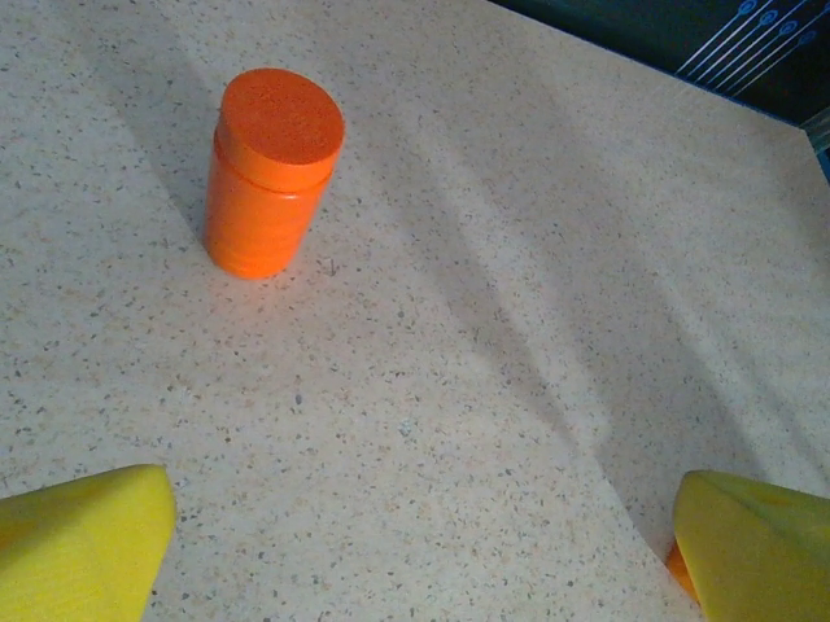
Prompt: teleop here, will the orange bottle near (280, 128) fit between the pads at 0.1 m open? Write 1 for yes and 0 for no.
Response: 1

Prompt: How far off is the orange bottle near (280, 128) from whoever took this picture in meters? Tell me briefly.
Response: About 0.204 m from the camera.

